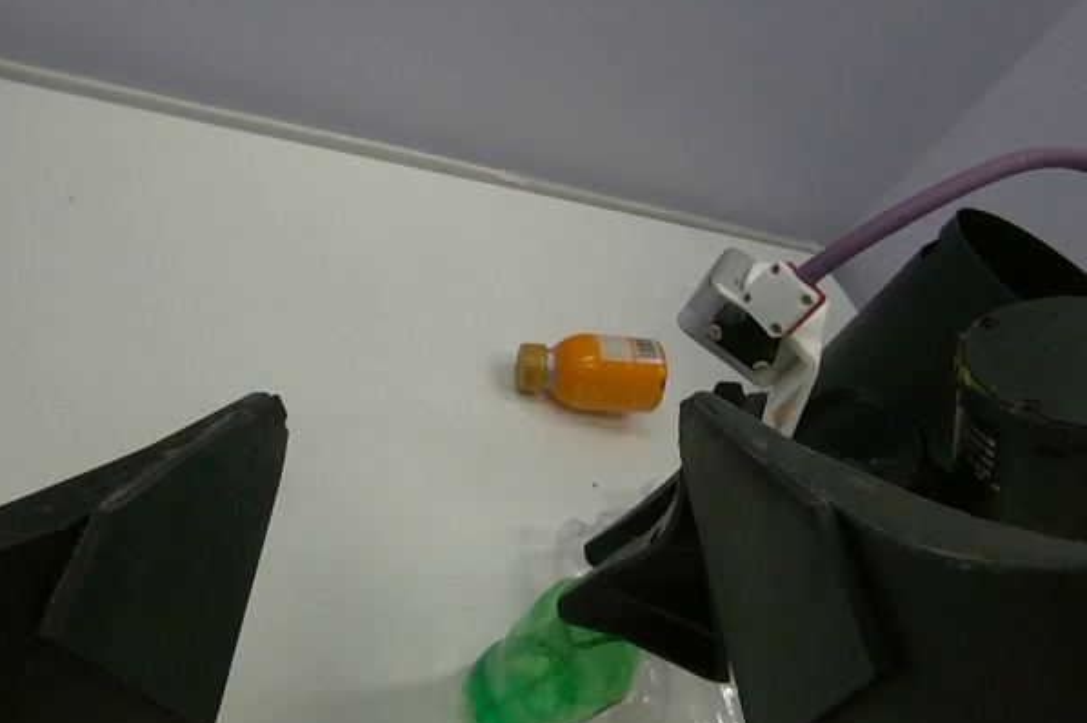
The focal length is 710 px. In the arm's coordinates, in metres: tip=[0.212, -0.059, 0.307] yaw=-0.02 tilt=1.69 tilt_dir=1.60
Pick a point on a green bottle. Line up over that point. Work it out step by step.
Green bottle: pixel (538, 683)
Going straight down, the gripper lands: below the image
Error right in the image ≈ 0.123 m
Error up in the image ≈ 0.035 m
Image right, in the arm's axes = (cos(yaw), sin(yaw)) = (cos(-0.02), sin(-0.02)) = (1.000, -0.020)
Image up, in the arm's axes = (-sin(yaw), cos(yaw)) = (0.020, 1.000)
Move = error right × image right + error up × image up = 0.123 × (1.000, -0.020) + 0.035 × (0.020, 1.000) = (0.124, 0.033) m
Goal = tip + move = (0.212, -0.059) + (0.124, 0.033) = (0.336, -0.026) m
Length of the move = √(0.124² + 0.033²) = 0.128 m
Already lined up (within 0.02 m)? 0.128 ≥ 0.02, so no
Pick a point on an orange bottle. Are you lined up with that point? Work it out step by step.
Orange bottle: pixel (597, 375)
Going straight down, the gripper lands: below the image
Error right in the image ≈ 0.190 m
Error up in the image ≈ 0.284 m
Image right, in the arm's axes = (cos(yaw), sin(yaw)) = (cos(-0.02), sin(-0.02)) = (1.000, -0.020)
Image up, in the arm's axes = (-sin(yaw), cos(yaw)) = (0.020, 1.000)
Move = error right × image right + error up × image up = 0.190 × (1.000, -0.020) + 0.284 × (0.020, 1.000) = (0.196, 0.280) m
Goal = tip + move = (0.212, -0.059) + (0.196, 0.280) = (0.408, 0.221) m
Length of the move = √(0.196² + 0.280²) = 0.342 m
Lined up (within 0.02 m)? 0.342 ≥ 0.02, so no
